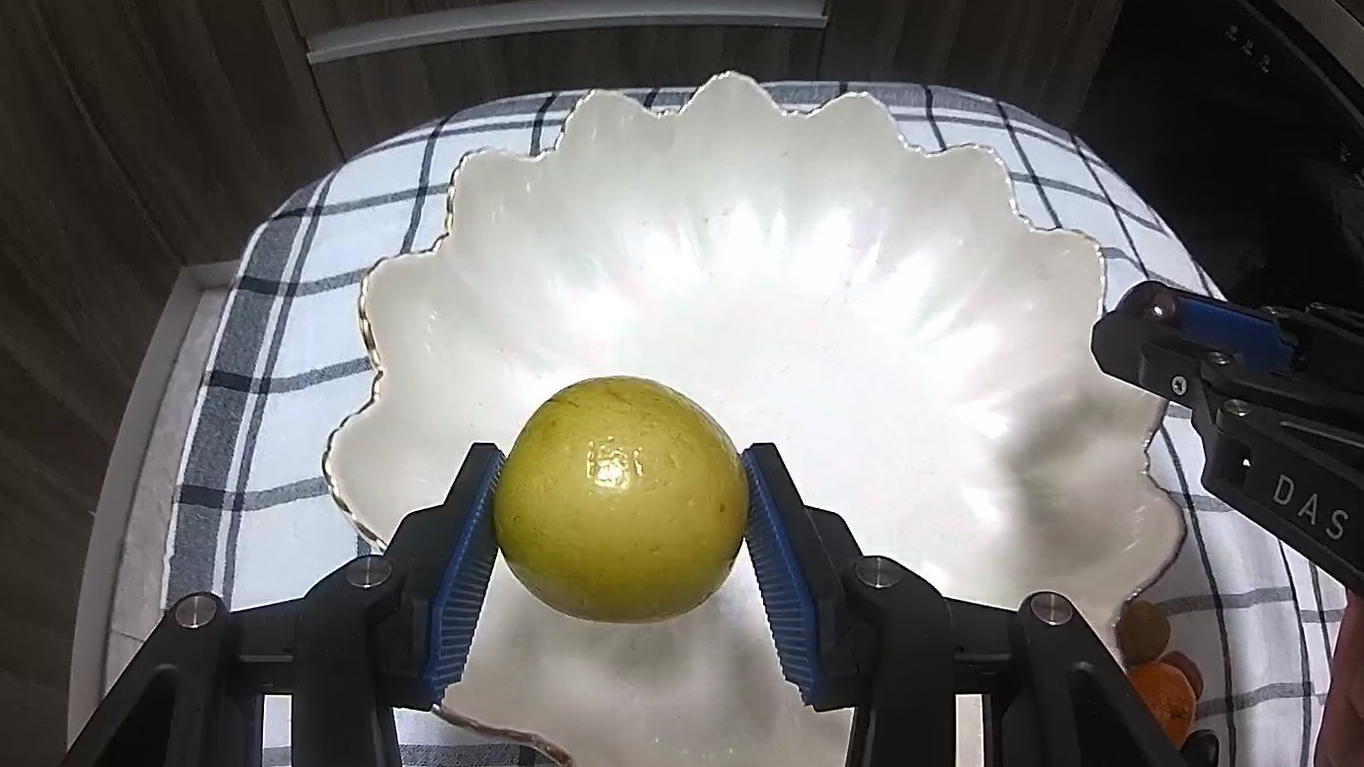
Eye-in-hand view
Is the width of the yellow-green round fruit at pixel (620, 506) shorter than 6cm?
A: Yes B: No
A: Yes

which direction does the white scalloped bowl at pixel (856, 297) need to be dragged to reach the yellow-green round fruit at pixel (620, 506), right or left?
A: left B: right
A: left

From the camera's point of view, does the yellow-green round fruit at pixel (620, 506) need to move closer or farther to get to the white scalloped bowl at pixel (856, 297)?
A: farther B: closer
A: farther

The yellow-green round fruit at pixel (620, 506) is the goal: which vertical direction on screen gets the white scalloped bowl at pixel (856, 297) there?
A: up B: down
B: down

